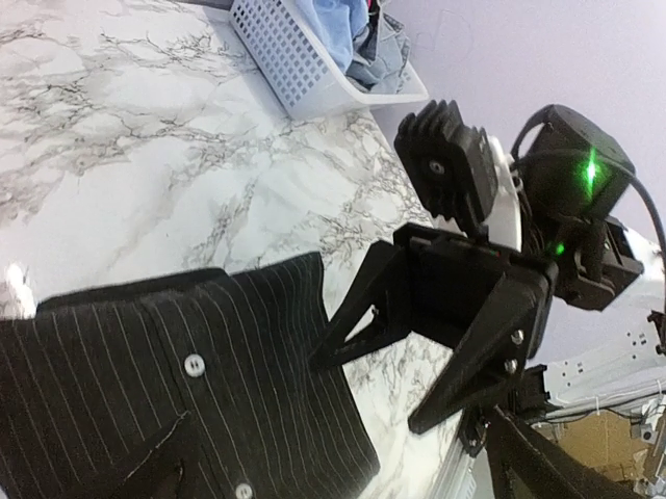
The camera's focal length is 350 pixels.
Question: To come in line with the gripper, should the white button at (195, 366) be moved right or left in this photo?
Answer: Right.

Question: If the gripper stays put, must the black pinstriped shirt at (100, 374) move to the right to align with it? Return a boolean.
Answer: True

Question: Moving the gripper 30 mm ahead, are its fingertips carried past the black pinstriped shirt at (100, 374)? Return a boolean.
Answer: False

